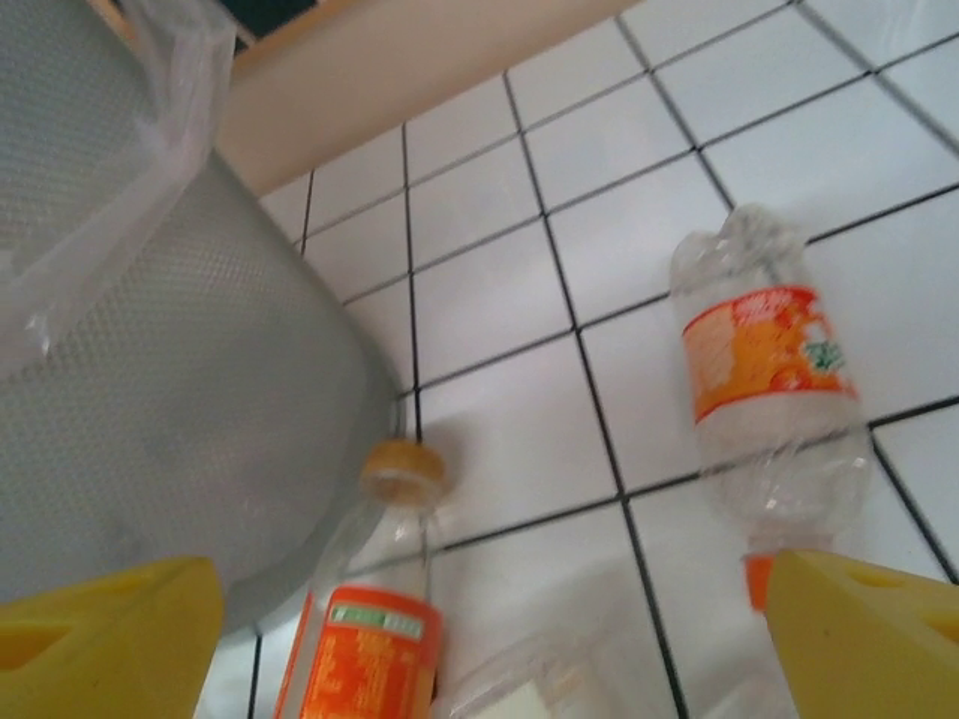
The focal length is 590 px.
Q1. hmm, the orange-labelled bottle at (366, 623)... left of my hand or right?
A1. Left

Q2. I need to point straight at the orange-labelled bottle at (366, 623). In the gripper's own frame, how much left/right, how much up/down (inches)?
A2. 1.8 in left, then 4.5 in down

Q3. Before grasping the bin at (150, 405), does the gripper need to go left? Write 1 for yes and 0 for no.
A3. 1

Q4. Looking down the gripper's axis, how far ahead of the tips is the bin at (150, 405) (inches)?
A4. 4.0 in

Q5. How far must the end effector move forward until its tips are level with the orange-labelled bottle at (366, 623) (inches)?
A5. 3.4 in

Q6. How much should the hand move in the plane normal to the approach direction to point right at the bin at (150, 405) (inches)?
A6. 4.4 in left, then 1.1 in down

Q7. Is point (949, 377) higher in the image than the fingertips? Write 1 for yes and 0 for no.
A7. 1

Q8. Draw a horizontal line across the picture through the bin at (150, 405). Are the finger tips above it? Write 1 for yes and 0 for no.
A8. 0

